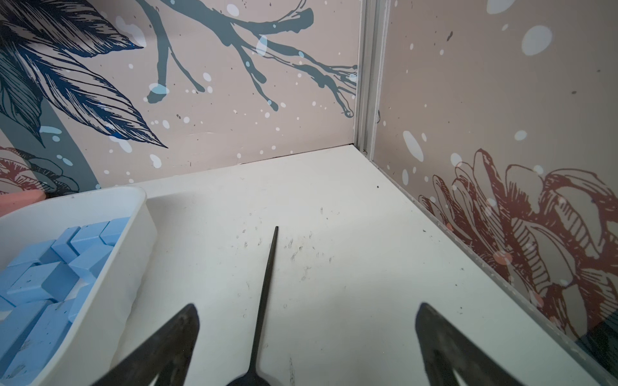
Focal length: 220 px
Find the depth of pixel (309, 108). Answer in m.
About 0.481 meters
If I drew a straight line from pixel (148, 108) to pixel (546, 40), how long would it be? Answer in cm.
About 55.7 centimeters
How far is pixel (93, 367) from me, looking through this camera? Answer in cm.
About 16.0 centimeters
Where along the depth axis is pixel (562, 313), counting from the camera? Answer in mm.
About 228 millimeters
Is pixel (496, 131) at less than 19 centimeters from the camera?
No
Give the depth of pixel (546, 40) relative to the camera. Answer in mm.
About 199 millimeters
